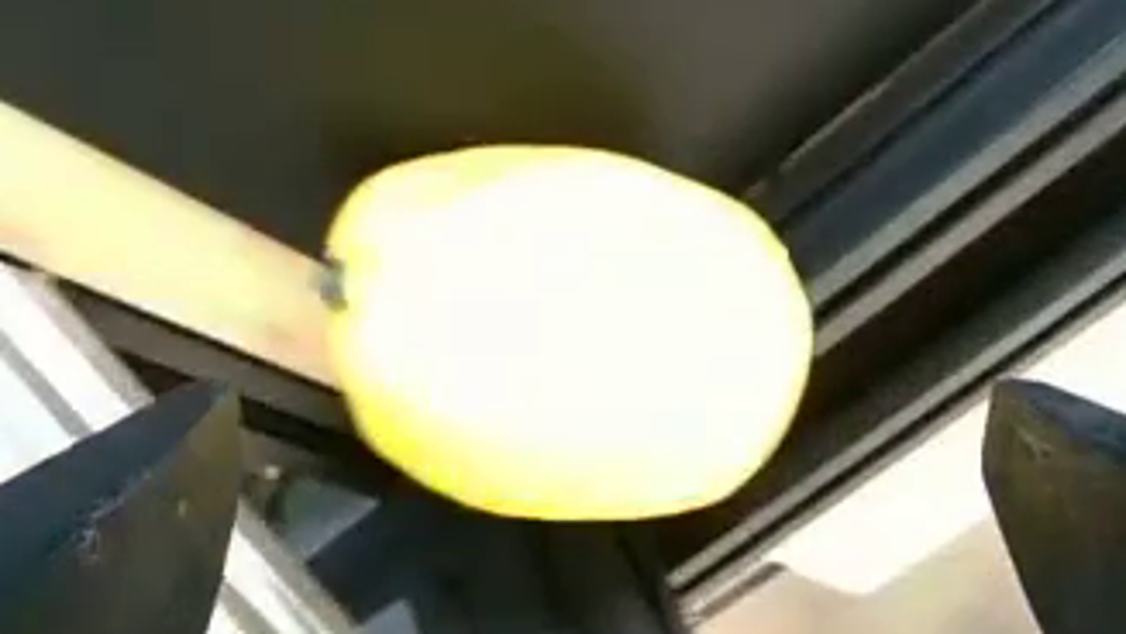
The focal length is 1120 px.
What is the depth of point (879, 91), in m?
0.179
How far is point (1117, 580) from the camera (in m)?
0.087
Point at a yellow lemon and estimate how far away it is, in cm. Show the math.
Position in the image: (566, 339)
Opposite edges: (332, 334), (810, 334)
Apparent size = 810 - 332 = 478 px
Real size ≈ 6.5 cm
Depth = focal length · real size / apparent size = 1120 · 6.5 / 478 = 15.2 cm
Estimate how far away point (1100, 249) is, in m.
0.206
